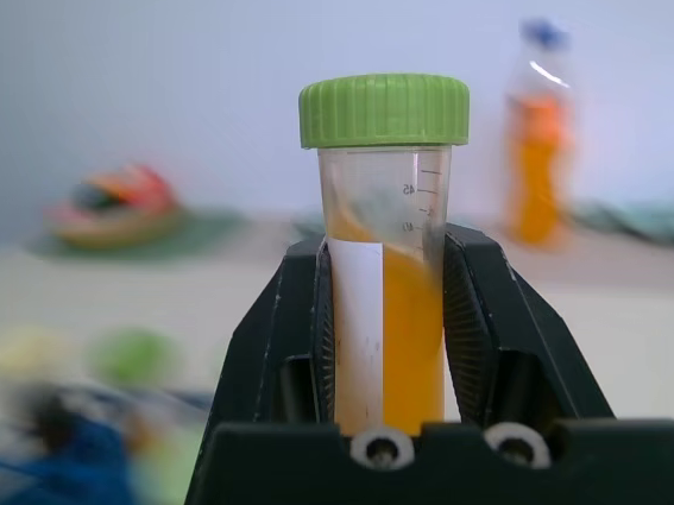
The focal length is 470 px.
The distance from the camera to the surface at (522, 107) is 0.511 m.
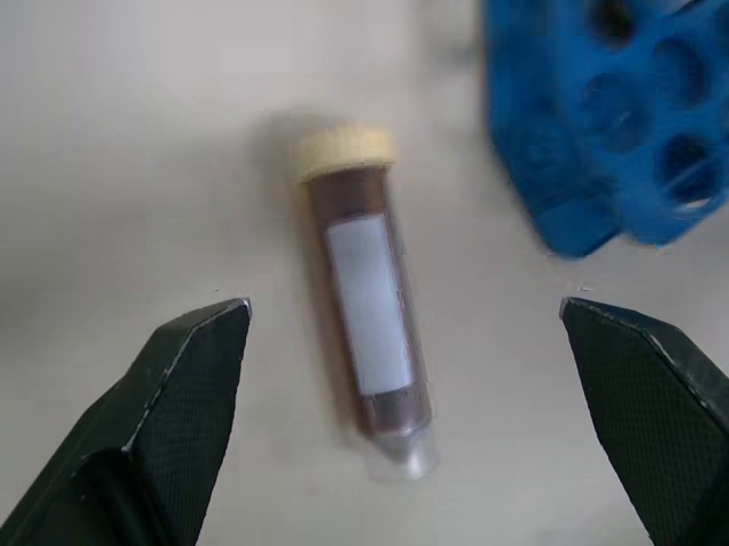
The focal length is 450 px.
The distance from the camera to the surface at (679, 421) is 0.064 m.
